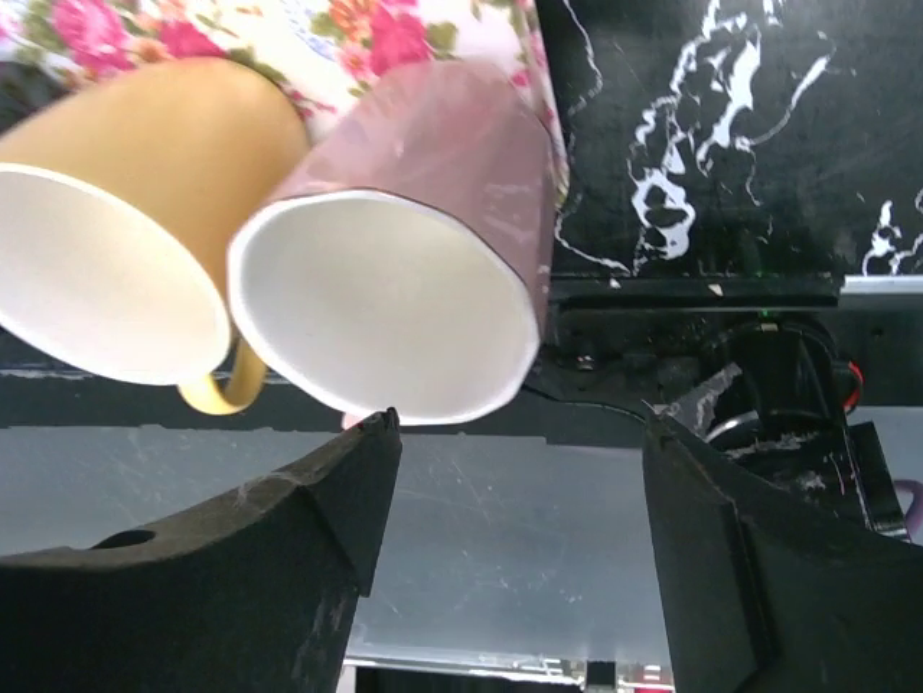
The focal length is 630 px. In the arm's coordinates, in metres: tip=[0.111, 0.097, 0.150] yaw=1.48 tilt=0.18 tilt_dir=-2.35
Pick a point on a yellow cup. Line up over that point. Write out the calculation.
Yellow cup: at (41, 263)
Going straight down, the gripper lands at: (531, 354)
Offset right in the image ≈ -0.155 m
Offset up in the image ≈ 0.003 m
Image right, in the arm's axes = (cos(yaw), sin(yaw)) = (cos(1.48), sin(1.48)) = (0.091, 0.996)
Image up, in the arm's axes = (-sin(yaw), cos(yaw)) = (-0.996, 0.091)
Move = offset right × image right + offset up × image up = -0.155 × (0.091, 0.996) + 0.003 × (-0.996, 0.091) = (-0.017, -0.154) m
Target = tip + move = (0.111, 0.097) + (-0.017, -0.154) = (0.094, -0.057) m
Length of the move = √((-0.017)² + (-0.154)²) = 0.155 m
Already lined up (within 0.02 m)? 0.155 ≥ 0.02, so no
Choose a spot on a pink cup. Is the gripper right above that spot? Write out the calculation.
Pink cup: at (392, 249)
Going straight down, the gripper lands at: (531, 354)
Offset right in the image ≈ -0.048 m
Offset up in the image ≈ 0.007 m
Image right, in the arm's axes = (cos(yaw), sin(yaw)) = (cos(1.48), sin(1.48)) = (0.091, 0.996)
Image up, in the arm's axes = (-sin(yaw), cos(yaw)) = (-0.996, 0.091)
Move = offset right × image right + offset up × image up = -0.048 × (0.091, 0.996) + 0.007 × (-0.996, 0.091) = (-0.011, -0.047) m
Target = tip + move = (0.111, 0.097) + (-0.011, -0.047) = (0.100, 0.050) m
Length of the move = √((-0.011)² + (-0.047)²) = 0.048 m
Lined up (within 0.02 m)? 0.048 ≥ 0.02, so no
